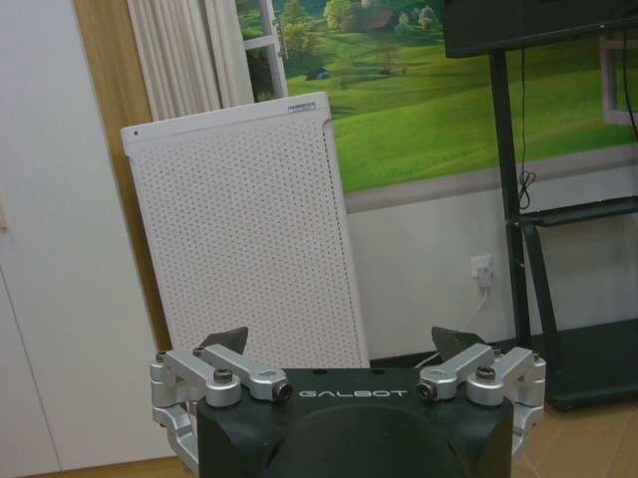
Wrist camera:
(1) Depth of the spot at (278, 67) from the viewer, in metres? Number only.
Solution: 1.49
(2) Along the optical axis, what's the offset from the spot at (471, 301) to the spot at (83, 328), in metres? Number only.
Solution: -0.46
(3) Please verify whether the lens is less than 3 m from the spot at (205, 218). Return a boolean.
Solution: True
